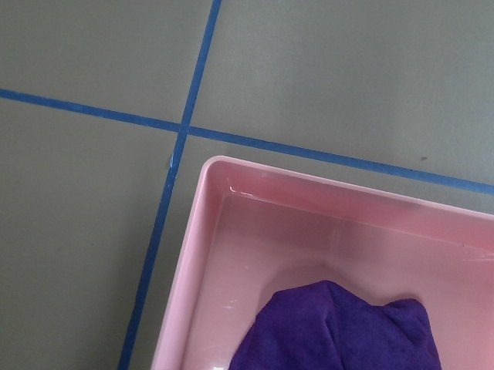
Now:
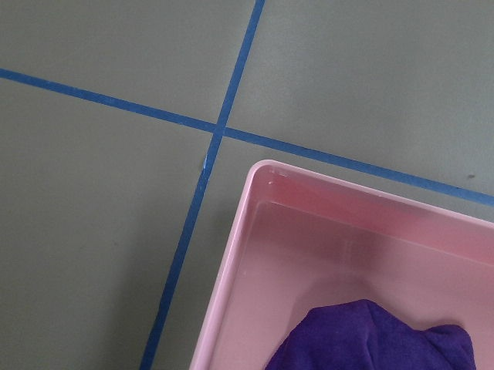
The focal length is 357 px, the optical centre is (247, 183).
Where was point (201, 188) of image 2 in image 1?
[169, 186]
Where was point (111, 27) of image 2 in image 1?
[74, 36]
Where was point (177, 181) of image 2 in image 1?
[146, 181]
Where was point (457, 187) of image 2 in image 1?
[411, 170]
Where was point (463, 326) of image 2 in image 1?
[419, 299]
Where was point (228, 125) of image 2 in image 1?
[191, 124]
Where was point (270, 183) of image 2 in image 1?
[228, 177]
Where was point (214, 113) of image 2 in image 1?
[177, 114]
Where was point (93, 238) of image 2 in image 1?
[69, 240]
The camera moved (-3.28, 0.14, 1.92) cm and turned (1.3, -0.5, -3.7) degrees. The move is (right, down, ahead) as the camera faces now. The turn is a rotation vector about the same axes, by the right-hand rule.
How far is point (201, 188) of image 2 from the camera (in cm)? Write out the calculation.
Same point in image 1: (169, 186)
Lens distortion: small
With the camera's turn undone = (169, 186) rotated by (-1.3, 0.5, 3.7) degrees = (172, 189)
Shift in x = 172 - 201 = -29 px
Pixels from centre = 172 - 247 = -75 px
Depth = (focal length * move right - pixels from centre * move ahead) / shift = (357 * (-3.28) - (-75) * 1.92) / (-29) = (-1170.96 - (-144)) / (-29) = -1026.96 / (-29) = 35.4 cm
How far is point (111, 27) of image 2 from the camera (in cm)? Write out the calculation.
Same point in image 1: (74, 36)
Lens distortion: small
With the camera's turn undone = (74, 36) rotated by (-1.3, 0.5, 3.7) degrees = (89, 35)
Shift in x = 89 - 111 = -22 px
Pixels from centre = 89 - 247 = -158 px
Depth = (focal length * move right - pixels from centre * move ahead) / shift = (357 * (-3.28) - (-158) * 1.92) / (-22) = (-1170.96 - (-303.36)) / (-22) = -867.6 / (-22) = 39.4 cm
